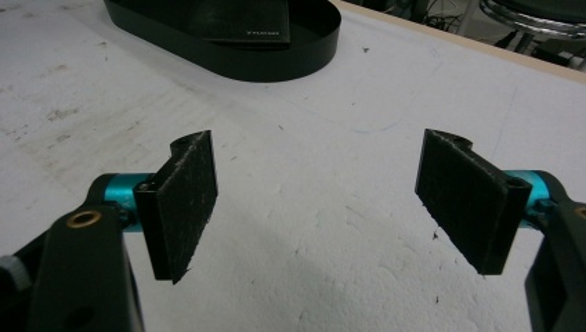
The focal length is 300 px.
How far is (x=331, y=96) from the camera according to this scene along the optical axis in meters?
0.259

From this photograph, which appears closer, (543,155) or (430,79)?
(543,155)

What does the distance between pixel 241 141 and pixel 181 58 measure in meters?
0.135

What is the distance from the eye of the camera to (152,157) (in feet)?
0.677

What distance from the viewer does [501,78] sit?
28.8 centimetres

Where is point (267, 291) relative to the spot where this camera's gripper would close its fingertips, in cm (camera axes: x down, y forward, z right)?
(5.6, 3.6, -2.1)

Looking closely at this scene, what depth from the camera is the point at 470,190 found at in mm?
82

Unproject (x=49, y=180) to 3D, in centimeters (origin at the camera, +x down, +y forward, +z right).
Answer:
(1.0, 19.0, -15.5)

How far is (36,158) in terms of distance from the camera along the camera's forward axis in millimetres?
202

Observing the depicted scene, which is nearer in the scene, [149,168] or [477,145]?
[149,168]

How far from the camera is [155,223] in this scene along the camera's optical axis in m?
0.075

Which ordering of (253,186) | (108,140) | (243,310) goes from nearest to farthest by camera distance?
1. (243,310)
2. (253,186)
3. (108,140)

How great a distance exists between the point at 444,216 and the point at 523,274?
10.6 cm

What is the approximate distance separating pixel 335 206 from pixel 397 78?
0.163 metres

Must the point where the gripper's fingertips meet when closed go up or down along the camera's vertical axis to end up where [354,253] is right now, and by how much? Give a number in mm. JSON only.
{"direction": "down", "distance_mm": 41}

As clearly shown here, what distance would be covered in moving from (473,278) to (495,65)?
0.805 feet

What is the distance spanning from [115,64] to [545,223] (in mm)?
331

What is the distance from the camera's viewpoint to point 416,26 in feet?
1.187

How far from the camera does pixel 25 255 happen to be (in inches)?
2.59

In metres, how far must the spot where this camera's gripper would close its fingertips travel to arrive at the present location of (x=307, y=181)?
0.083

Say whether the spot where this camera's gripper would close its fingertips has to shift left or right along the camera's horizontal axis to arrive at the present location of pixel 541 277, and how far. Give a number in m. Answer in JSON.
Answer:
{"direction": "right", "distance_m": 0.048}

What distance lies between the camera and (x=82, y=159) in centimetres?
20.3

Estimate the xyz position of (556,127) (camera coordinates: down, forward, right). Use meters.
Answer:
(-0.030, 0.240, 0.213)

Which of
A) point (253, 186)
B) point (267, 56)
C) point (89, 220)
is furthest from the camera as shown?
point (267, 56)

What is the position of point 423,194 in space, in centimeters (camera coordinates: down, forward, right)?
(1.0, 10.8, 4.7)

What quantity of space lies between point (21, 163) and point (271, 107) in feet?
0.580
